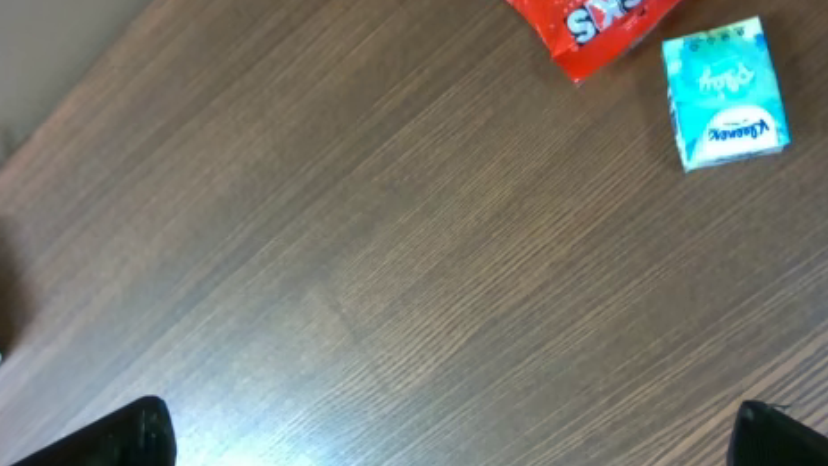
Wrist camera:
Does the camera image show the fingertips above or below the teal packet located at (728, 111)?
below

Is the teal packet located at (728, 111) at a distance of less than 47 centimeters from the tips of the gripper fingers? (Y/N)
Y

